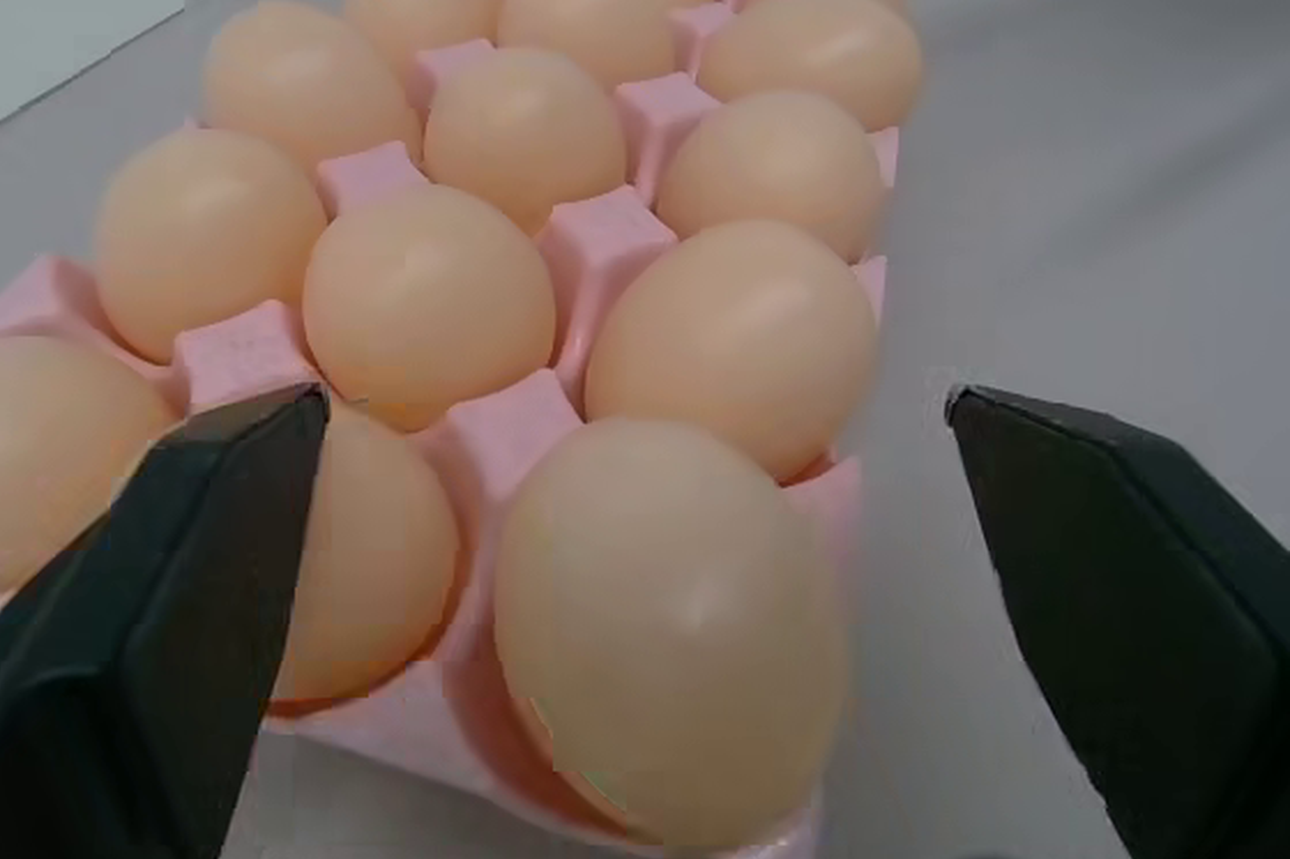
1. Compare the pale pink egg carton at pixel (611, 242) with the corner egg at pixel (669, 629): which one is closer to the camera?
The corner egg.
